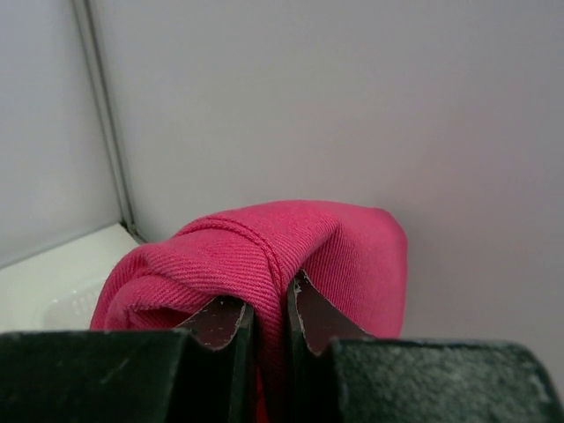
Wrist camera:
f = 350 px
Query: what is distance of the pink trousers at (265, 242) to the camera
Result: 10.4cm
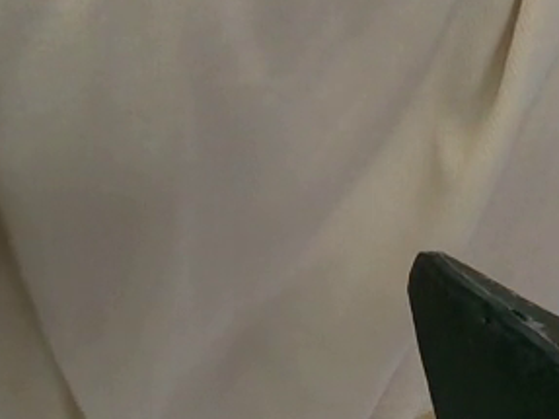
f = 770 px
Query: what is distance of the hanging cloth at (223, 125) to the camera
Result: 13.7cm
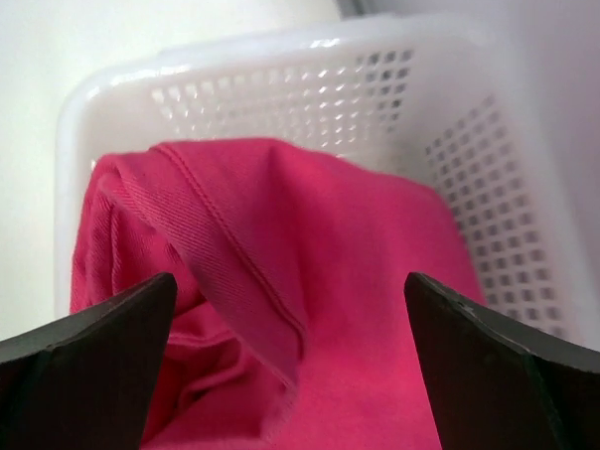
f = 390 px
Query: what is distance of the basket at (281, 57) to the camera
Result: 23.2cm
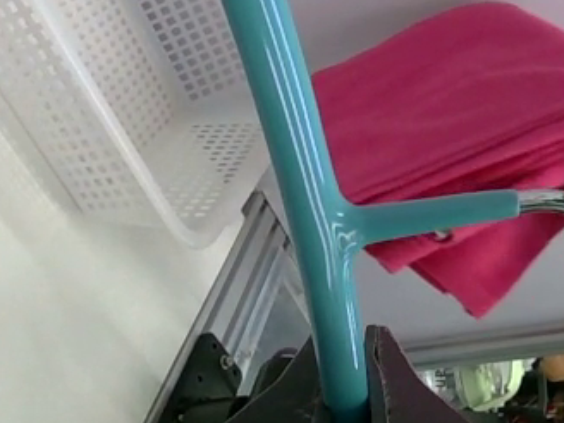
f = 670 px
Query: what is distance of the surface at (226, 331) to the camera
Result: 67.6cm
